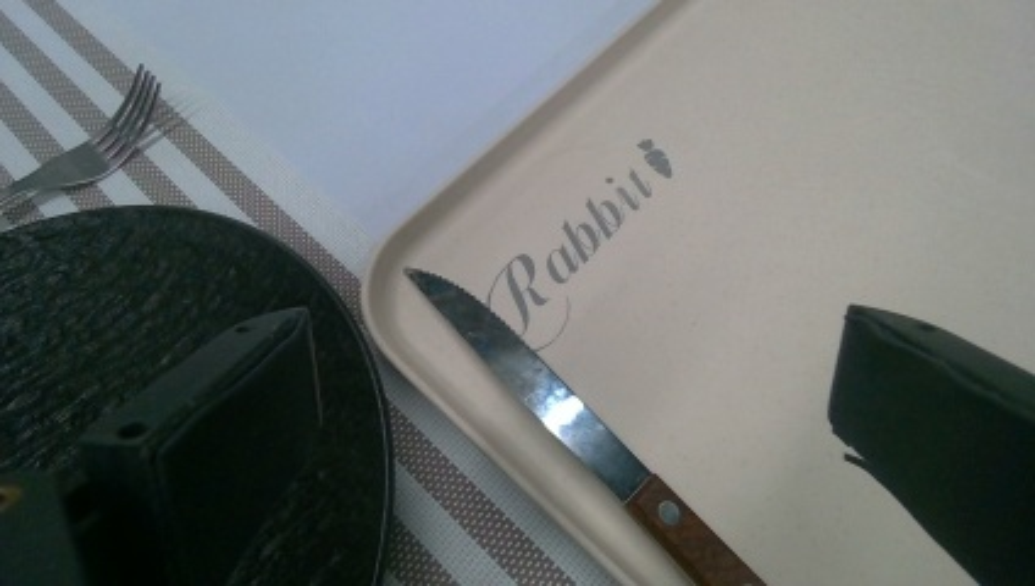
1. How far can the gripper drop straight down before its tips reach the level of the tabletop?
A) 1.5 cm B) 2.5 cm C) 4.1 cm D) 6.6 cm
D) 6.6 cm
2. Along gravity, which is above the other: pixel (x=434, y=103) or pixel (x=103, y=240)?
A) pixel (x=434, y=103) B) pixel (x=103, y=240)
B) pixel (x=103, y=240)
